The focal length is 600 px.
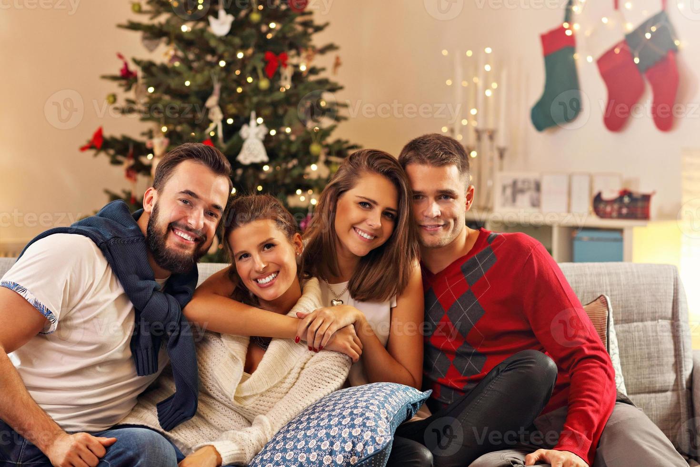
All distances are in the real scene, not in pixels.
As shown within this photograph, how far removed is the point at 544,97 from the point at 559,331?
2645 millimetres

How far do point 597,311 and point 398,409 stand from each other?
0.76 metres

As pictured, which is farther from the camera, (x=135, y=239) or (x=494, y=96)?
(x=494, y=96)

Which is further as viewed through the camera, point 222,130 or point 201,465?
point 222,130

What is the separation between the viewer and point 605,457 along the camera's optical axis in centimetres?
140

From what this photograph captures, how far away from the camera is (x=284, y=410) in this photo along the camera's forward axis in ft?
4.71

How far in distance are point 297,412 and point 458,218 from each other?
0.67m

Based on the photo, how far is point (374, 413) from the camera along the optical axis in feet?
4.19

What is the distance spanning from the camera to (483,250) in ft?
5.57

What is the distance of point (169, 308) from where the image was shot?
1.43m

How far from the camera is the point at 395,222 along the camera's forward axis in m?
1.68

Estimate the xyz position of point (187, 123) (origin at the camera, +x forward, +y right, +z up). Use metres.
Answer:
(3.04, -0.82, 0.56)

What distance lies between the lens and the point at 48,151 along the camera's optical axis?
4004 millimetres

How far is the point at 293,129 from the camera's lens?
123 inches

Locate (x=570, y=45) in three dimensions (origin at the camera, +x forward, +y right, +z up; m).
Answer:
(3.67, 1.34, 1.14)

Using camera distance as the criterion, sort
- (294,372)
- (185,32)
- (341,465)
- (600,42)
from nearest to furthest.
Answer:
(341,465)
(294,372)
(185,32)
(600,42)

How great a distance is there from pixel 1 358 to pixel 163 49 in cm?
359

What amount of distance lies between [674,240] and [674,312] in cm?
138

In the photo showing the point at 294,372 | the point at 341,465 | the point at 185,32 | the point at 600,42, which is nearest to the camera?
the point at 341,465

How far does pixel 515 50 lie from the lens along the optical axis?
4047 mm

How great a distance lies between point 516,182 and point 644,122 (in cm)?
76

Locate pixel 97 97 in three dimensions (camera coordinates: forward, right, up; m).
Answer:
(4.17, -1.75, 0.94)
